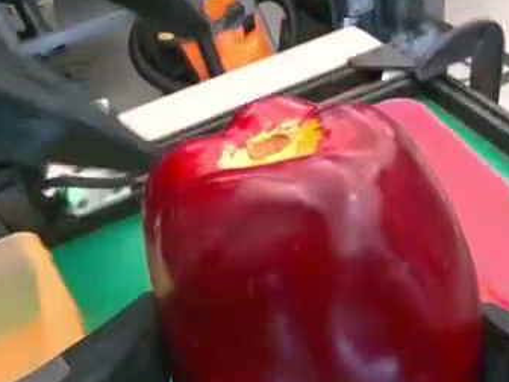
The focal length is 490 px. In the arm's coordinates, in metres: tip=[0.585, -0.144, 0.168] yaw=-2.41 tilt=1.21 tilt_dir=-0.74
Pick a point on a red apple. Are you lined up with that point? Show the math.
Red apple: at (311, 270)
Where the gripper would land if lowered straight down: (333, 318)
Error right in the image ≈ 0.001 m
Error up in the image ≈ -0.016 m, after correcting for the viewing angle (in raw pixels, the point is above the landing spot)
Image right, in the arm's axes = (cos(yaw), sin(yaw)) = (cos(-2.41), sin(-2.41)) = (-0.744, -0.668)
Image up, in the arm's axes = (-sin(yaw), cos(yaw)) = (0.668, -0.744)
Move = error right × image right + error up × image up = 0.001 × (-0.744, -0.668) + (-0.016) × (0.668, -0.744) = (-0.011, 0.011) m
New position = tip + move = (0.585, -0.144) + (-0.011, 0.011) = (0.574, -0.133) m
Length of the move = √((-0.011)² + 0.011²) = 0.016 m
Lined up (within 0.02 m)? 0.016 < 0.02, so yes
